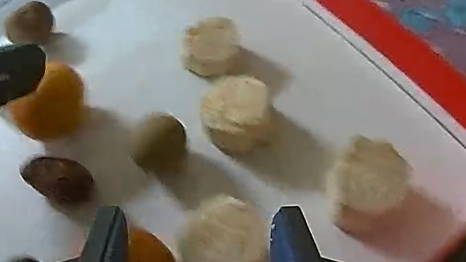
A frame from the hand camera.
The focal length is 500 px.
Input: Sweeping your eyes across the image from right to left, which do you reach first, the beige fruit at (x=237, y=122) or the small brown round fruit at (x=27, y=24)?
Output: the beige fruit
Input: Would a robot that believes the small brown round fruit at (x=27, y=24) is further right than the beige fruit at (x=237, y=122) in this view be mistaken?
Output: yes
